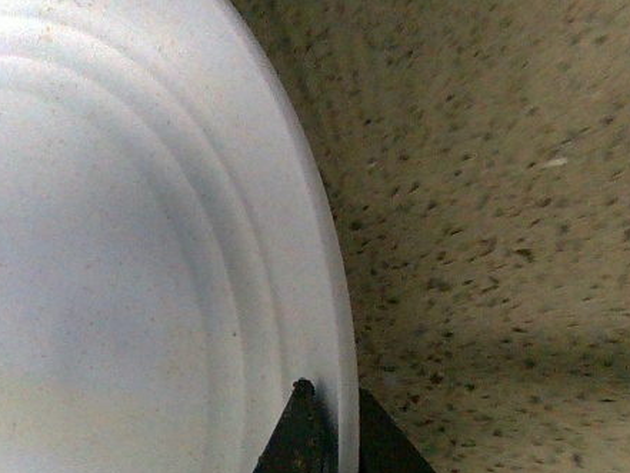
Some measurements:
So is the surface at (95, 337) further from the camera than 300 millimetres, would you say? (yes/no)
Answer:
no
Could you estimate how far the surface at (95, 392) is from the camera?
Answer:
12.1 centimetres
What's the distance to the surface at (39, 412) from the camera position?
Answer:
12.4 centimetres
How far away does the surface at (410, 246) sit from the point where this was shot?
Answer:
13.2 centimetres
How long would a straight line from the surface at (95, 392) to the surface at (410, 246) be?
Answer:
7.8 centimetres
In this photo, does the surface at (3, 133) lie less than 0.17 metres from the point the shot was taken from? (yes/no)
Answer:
yes
